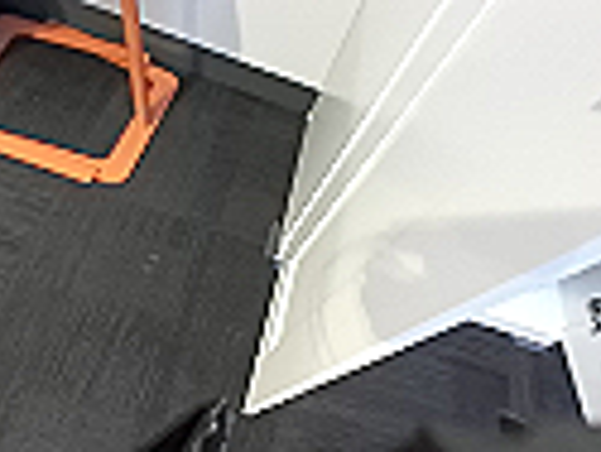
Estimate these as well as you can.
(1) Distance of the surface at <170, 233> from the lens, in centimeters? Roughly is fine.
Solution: 101 cm
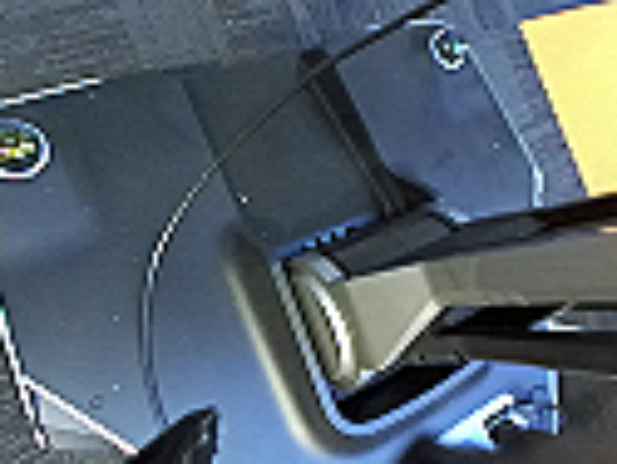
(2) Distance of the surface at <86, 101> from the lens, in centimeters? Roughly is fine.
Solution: 42 cm
